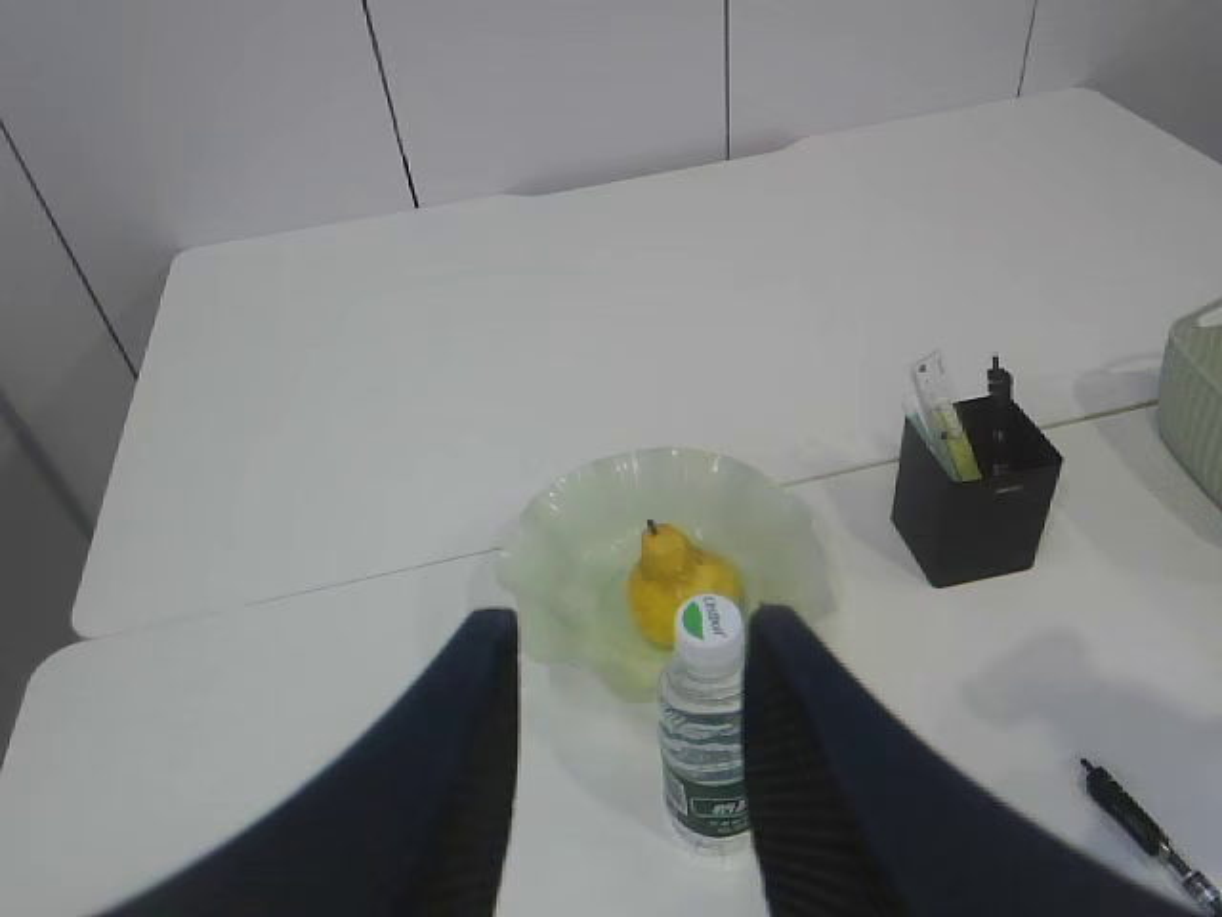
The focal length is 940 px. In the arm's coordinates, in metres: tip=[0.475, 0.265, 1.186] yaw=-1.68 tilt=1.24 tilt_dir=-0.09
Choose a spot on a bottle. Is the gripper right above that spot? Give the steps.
Bottle: pixel (705, 734)
Spot straight below the gripper: below the picture
Offset right in the picture: about 0.024 m
Offset up in the picture: about 0.179 m
Picture right, in the arm's axes = (cos(yaw), sin(yaw)) = (cos(-1.68), sin(-1.68)) = (-0.109, -0.994)
Picture up, in the arm's axes = (-sin(yaw), cos(yaw)) = (0.994, -0.109)
Move = offset right * picture right + offset up * picture up = 0.024 * (-0.109, -0.994) + 0.179 * (0.994, -0.109) = (0.175, -0.043) m
Goal = tip + move = (0.475, 0.265) + (0.175, -0.043) = (0.650, 0.222) m
Length of the move = sqrt(0.175^2 + (-0.043)^2) = 0.180 m
Lined up (within 0.02 m)? 0.180 >= 0.02, so no
